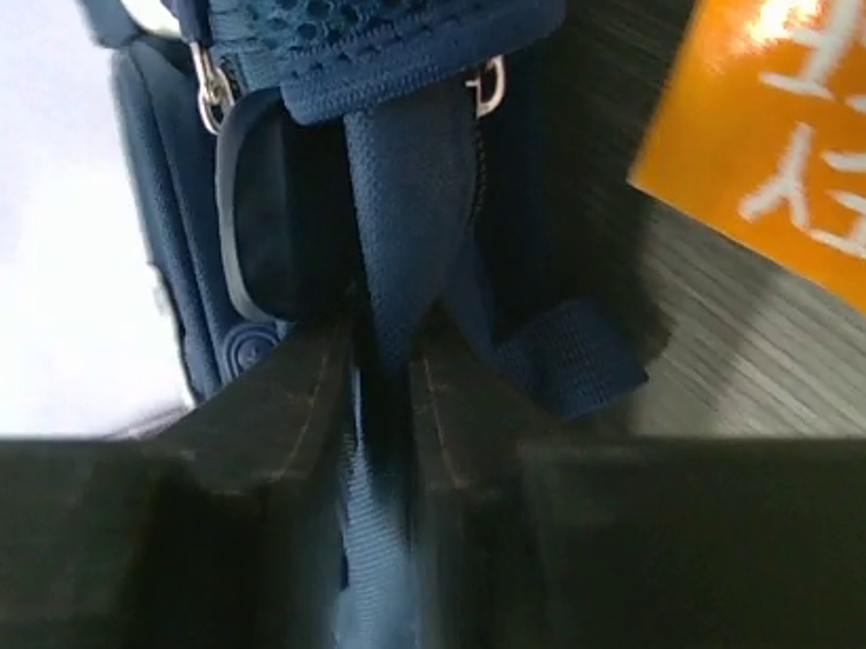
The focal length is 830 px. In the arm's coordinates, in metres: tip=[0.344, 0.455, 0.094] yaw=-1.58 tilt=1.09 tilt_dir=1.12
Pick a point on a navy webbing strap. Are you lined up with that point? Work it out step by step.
Navy webbing strap: at (401, 207)
Where the gripper would land if lowered vertically: (656, 215)
Error right in the picture ≈ 0.020 m, ignoring height (the point only appears left of the landing spot because of the viewpoint)
Error up in the picture ≈ 0.031 m
Picture right, in the arm's axes = (cos(yaw), sin(yaw)) = (cos(-1.58), sin(-1.58)) = (-0.009, -1.000)
Picture up, in the arm's axes = (-sin(yaw), cos(yaw)) = (1.000, -0.009)
Move = error right * picture right + error up * picture up = 0.020 * (-0.009, -1.000) + 0.031 * (1.000, -0.009) = (0.031, -0.020) m
New position = tip + move = (0.344, 0.455) + (0.031, -0.020) = (0.375, 0.435) m
Distance to move = sqrt(0.031^2 + (-0.020)^2) = 0.037 m
Lined up (within 0.02 m)? 0.037 >= 0.02, so no
